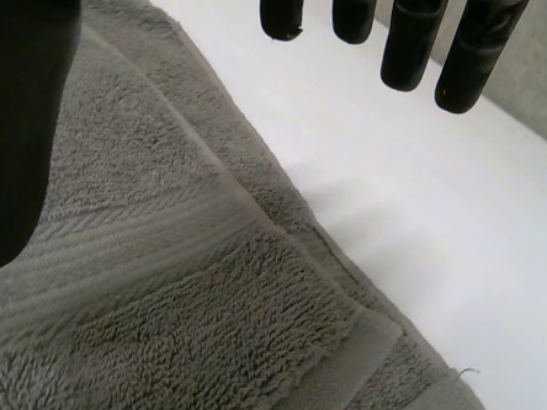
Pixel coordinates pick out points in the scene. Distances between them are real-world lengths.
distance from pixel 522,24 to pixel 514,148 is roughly 167 millimetres
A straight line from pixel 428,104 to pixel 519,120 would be 162 millimetres long.
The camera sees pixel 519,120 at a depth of 576 millimetres.
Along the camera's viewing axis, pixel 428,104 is 487 millimetres out.
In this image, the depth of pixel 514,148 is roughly 486 millimetres.
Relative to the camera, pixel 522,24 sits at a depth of 551 millimetres.
